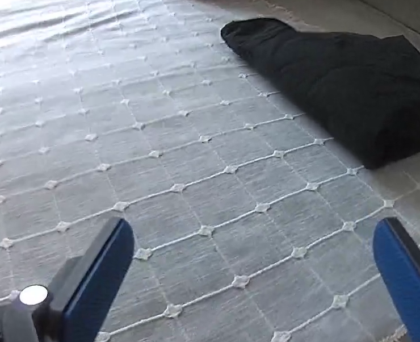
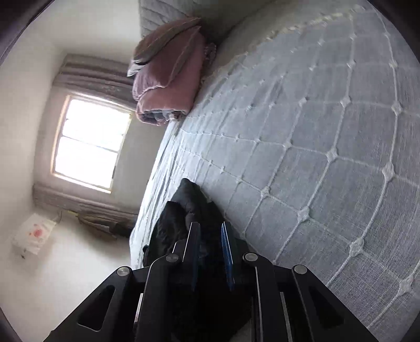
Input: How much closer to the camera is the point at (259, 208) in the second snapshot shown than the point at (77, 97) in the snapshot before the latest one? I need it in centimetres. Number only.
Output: 30.9
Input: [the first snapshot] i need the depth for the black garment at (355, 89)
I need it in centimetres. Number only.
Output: 43.7
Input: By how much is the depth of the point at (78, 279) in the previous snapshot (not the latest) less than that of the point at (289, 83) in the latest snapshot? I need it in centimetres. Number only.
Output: 12.6
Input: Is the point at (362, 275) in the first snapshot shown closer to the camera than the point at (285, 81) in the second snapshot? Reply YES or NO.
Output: NO
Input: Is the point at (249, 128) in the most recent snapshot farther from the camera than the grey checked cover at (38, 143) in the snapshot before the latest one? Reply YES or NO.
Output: NO
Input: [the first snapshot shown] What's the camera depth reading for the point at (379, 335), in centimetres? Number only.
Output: 27.4
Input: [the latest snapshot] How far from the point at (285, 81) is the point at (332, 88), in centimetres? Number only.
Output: 10.2
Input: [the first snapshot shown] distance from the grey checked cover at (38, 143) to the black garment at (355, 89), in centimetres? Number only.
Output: 44.3
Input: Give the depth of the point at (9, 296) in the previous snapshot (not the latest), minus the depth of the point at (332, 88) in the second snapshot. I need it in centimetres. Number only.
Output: 14.3
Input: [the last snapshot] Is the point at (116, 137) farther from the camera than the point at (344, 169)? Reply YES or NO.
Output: YES
